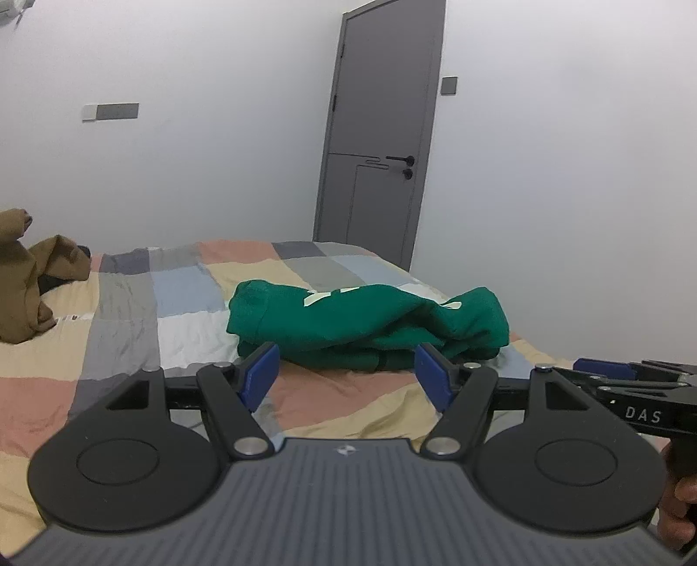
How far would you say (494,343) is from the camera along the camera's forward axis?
52.0cm

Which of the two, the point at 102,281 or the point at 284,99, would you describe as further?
the point at 284,99

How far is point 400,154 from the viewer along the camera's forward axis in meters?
1.58

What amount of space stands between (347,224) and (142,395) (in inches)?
77.69

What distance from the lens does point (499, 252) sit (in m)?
1.18

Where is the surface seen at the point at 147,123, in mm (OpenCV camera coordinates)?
(-1191, -900, 1469)

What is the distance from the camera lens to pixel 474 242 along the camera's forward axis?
4.190 feet

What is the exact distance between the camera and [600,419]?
5.6cm

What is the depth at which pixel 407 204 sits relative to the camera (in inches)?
62.04

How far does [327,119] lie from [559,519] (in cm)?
236.2

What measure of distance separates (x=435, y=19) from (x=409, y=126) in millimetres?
630

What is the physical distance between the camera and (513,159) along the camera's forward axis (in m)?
1.07

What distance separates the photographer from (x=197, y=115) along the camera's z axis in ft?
5.33

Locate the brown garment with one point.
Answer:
[21, 278]

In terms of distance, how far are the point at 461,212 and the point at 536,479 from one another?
54.16 inches

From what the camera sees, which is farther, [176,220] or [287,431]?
[176,220]

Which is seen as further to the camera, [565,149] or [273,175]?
[273,175]

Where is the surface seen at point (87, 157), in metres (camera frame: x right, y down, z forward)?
(-1.520, -0.695, 1.313)
